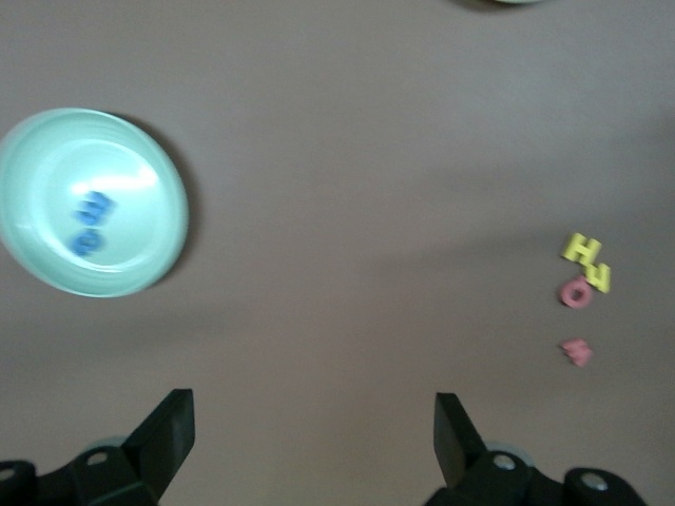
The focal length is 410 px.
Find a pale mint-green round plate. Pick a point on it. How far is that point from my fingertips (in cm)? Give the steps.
Where the fingertips would meet: pixel (315, 412), depth: about 16.4 cm
Pale mint-green round plate: pixel (95, 202), depth: about 44.7 cm
Ahead = object depth - fingertip depth = 44.7 - 16.4 = 28.3 cm
Right of the fingertips: about -26.0 cm
Down from the fingertips: about -12.3 cm
Straight-line distance = sqrt(ahead^2 + right^2 + down^2) = sqrt(28.3^2 + (-26.0)^2 + (-12.3)^2) = 40.4 cm
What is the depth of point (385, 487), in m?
0.547
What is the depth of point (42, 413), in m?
0.511
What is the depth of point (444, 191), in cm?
46.2
